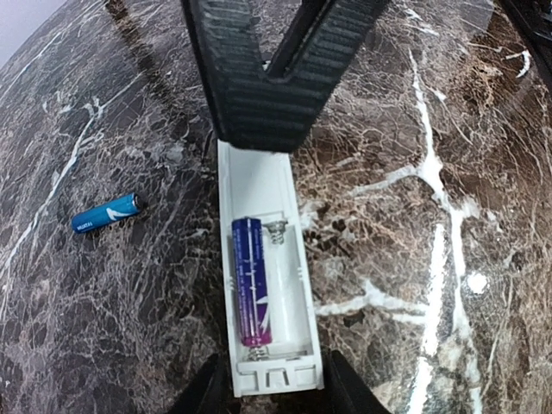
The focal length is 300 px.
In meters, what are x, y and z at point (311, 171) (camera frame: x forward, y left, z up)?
(0.137, -0.020, 0.017)

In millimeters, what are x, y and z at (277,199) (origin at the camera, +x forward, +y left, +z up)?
(109, -3, 3)

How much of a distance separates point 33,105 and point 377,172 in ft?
1.025

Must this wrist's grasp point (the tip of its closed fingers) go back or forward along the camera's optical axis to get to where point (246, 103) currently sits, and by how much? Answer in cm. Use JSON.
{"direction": "back", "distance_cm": 3.8}

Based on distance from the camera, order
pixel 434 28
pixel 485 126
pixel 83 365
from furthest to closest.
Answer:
pixel 434 28
pixel 485 126
pixel 83 365

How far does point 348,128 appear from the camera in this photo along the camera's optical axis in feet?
0.475

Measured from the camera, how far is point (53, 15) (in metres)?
0.364

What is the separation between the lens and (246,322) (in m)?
0.090

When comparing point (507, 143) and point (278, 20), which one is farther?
point (278, 20)

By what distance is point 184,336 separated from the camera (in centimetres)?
11.3

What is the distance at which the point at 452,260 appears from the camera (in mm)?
109

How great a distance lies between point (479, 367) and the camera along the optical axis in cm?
8.8

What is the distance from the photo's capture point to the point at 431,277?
0.354 feet

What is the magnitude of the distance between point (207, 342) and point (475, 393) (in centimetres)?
11.4

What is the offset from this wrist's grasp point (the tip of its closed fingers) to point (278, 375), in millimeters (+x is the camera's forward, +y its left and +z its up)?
(-8, -1, 1)

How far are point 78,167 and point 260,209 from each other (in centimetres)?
13.6

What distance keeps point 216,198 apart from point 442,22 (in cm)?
22.7

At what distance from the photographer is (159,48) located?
209 mm

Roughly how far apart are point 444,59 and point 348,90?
0.082 m

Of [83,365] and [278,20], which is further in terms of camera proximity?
[278,20]

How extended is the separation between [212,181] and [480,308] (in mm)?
137

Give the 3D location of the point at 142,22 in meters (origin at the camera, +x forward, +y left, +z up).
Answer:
(0.243, 0.129, 0.189)

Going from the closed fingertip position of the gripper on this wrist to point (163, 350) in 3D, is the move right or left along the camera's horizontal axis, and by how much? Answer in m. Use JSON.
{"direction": "left", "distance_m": 0.047}

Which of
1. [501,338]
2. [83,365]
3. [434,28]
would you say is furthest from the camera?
[434,28]

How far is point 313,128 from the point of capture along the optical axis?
0.485 feet

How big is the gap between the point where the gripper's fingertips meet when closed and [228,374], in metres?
0.024

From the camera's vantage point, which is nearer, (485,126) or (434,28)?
(485,126)
